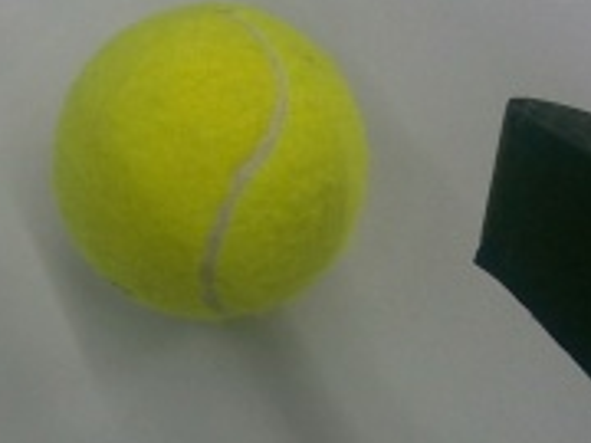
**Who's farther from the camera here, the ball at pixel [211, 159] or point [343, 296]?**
point [343, 296]

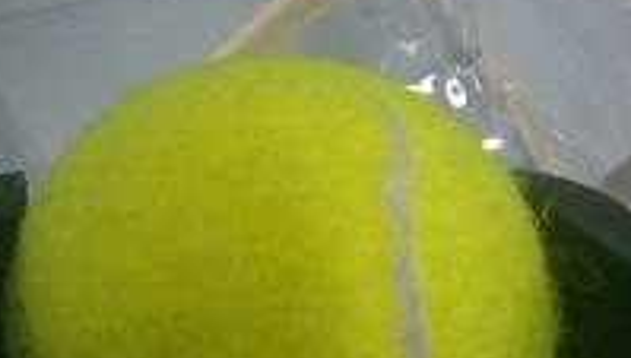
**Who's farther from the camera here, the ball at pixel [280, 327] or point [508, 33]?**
point [508, 33]

